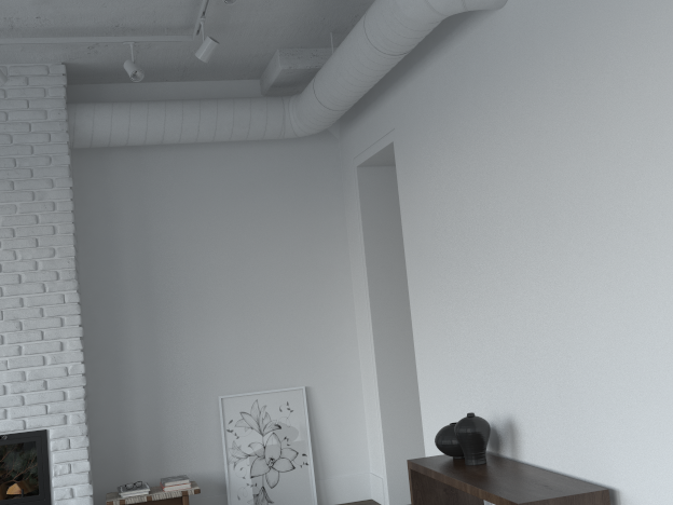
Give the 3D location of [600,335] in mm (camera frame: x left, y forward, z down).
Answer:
(-1024, 3698, 320)

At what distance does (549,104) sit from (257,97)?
3.30 metres

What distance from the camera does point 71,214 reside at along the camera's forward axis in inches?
248

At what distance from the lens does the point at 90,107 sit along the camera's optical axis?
654 centimetres

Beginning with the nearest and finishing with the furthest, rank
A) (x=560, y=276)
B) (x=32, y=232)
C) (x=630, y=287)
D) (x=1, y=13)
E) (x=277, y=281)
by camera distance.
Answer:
(x=630, y=287) → (x=560, y=276) → (x=1, y=13) → (x=32, y=232) → (x=277, y=281)

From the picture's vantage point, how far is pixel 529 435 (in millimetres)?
4420

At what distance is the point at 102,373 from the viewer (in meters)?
6.84

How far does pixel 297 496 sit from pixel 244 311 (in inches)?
54.7

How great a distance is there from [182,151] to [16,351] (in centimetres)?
189

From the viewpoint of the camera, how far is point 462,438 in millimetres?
4492

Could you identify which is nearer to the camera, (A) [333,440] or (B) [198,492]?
(B) [198,492]

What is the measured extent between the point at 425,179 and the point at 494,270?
1041 mm

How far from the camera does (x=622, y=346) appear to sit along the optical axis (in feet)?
11.6

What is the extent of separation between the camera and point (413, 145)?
224 inches

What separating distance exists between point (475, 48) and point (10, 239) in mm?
3319

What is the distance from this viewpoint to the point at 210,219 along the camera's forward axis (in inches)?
280

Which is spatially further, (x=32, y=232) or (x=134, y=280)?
(x=134, y=280)

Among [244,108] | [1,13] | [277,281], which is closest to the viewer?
[1,13]

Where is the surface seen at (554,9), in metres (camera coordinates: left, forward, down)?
(-0.89, 3.83, -0.99)

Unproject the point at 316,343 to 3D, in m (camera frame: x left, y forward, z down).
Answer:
(0.15, 7.22, 0.68)

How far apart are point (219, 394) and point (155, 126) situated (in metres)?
1.98

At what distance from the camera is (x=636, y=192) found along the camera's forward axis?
11.0 feet

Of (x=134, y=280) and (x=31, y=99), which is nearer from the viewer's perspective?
(x=31, y=99)
